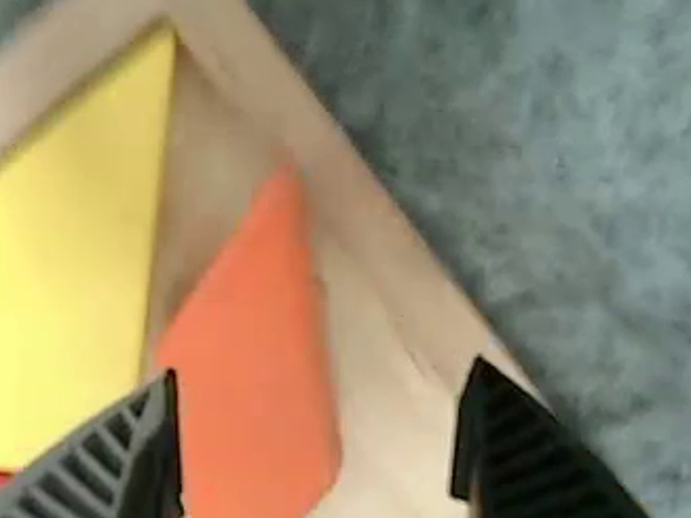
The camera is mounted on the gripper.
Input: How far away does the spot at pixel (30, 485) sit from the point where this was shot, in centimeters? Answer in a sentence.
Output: Relative to the camera, the spot at pixel (30, 485) sits at a depth of 9.8 centimeters.
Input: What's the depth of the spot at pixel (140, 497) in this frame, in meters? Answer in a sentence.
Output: From the lens, the spot at pixel (140, 497) is about 0.102 meters away.
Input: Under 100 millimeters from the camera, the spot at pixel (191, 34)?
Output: no
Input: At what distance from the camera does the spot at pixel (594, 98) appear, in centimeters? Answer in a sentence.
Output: From the lens, the spot at pixel (594, 98) is about 14.2 centimeters away.
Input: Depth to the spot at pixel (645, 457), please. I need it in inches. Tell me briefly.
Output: The spot at pixel (645, 457) sits 6.4 inches from the camera.
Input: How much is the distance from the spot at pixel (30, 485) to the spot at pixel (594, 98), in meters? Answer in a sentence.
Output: Measured point to point, the spot at pixel (30, 485) and the spot at pixel (594, 98) are 0.094 meters apart.
